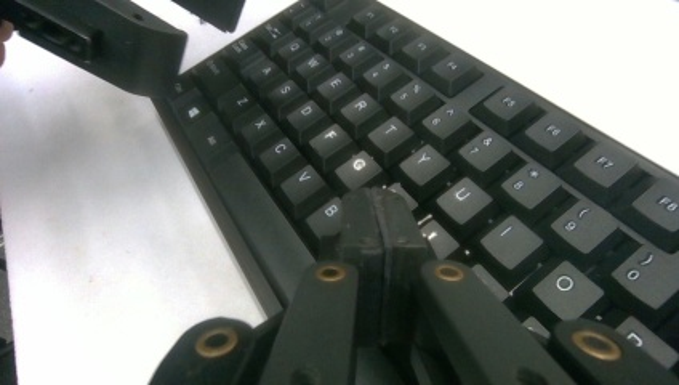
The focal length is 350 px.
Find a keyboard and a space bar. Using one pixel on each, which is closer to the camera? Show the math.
Keyboard: at (340, 103), depth ≈ 15.0 cm
Space bar: at (279, 251), depth ≈ 12.0 cm
Depths: 12.0 < 15.0
Closer: space bar
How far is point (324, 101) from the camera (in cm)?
15.2
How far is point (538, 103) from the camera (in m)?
0.129
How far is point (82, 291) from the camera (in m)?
0.147
